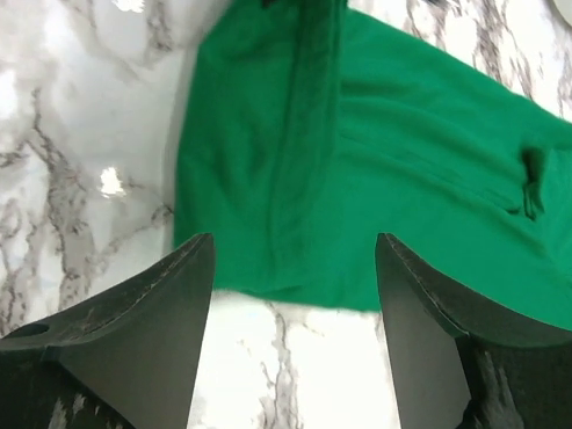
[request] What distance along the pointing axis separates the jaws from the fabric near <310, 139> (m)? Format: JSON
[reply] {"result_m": 0.089}
